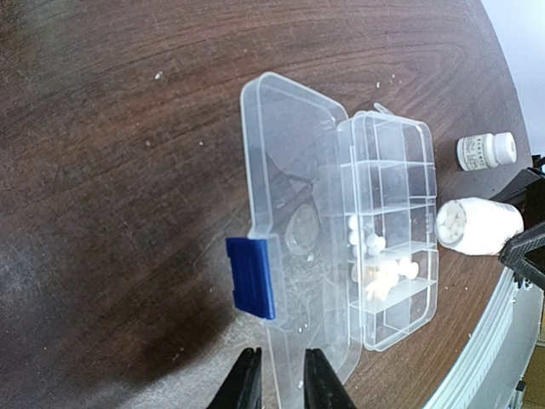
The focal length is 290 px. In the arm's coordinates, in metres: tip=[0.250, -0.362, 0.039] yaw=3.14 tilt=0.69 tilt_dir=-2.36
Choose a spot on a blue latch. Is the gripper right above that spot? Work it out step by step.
Blue latch: at (251, 277)
Going straight down, the gripper lands at: (248, 334)
Offset right in the picture ≈ -0.014 m
Offset up in the picture ≈ 0.034 m
Picture right, in the arm's axes = (cos(yaw), sin(yaw)) = (cos(3.14), sin(3.14)) = (-1.000, 0.002)
Picture up, in the arm's axes = (-sin(yaw), cos(yaw)) = (-0.002, -1.000)
Move = offset right * picture right + offset up * picture up = -0.014 * (-1.000, 0.002) + 0.034 * (-0.002, -1.000) = (0.014, -0.034) m
Target = tip + move = (0.250, -0.362) + (0.014, -0.034) = (0.264, -0.396) m
Length of the move = sqrt(0.014^2 + (-0.034)^2) = 0.037 m
Lined up (within 0.02 m)? 0.037 >= 0.02, so no
